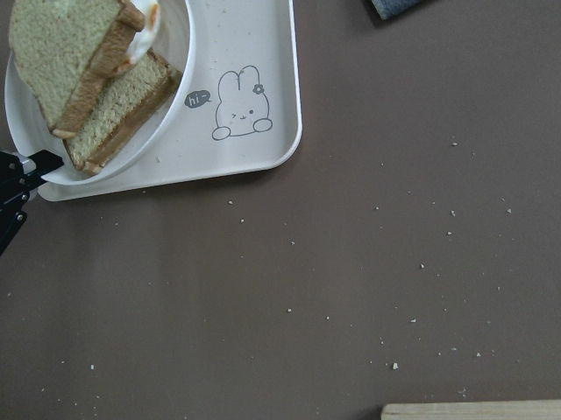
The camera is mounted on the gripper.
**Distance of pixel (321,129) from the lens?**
0.335 m

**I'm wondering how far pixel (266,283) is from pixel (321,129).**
0.138 m

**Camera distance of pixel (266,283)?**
0.342 m

